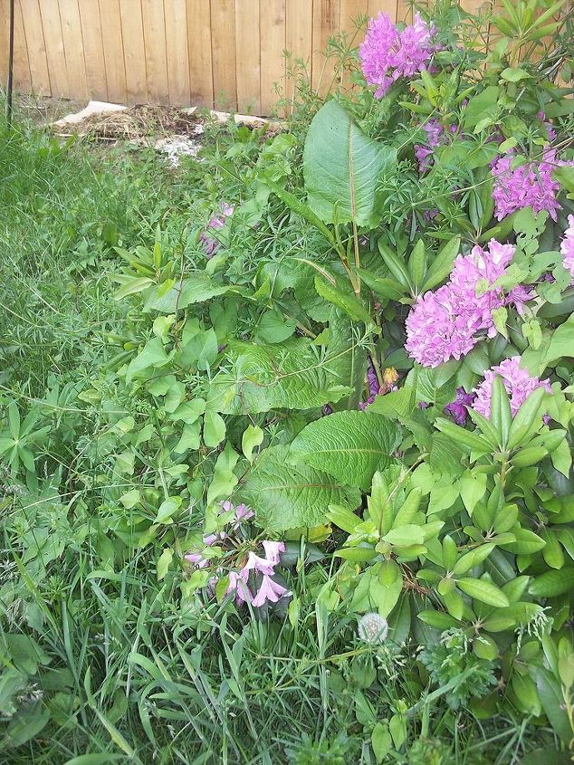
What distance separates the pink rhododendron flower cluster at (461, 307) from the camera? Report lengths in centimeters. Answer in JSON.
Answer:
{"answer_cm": 122.2}
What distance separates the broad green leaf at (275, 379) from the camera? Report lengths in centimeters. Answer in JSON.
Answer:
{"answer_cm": 128.1}
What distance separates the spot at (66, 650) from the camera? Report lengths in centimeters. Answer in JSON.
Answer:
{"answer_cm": 117.8}
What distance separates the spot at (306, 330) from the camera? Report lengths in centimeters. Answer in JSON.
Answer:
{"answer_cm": 144.7}
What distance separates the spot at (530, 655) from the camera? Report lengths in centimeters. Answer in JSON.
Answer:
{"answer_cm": 108.1}
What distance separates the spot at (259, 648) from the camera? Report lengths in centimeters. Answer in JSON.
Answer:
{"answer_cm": 117.0}
